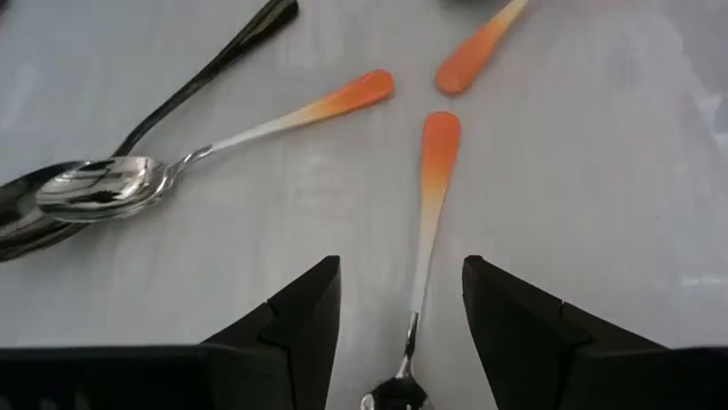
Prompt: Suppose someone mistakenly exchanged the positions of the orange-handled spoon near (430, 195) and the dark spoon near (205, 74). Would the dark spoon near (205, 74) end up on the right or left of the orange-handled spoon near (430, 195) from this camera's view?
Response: right

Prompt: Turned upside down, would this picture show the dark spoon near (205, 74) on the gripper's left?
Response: no

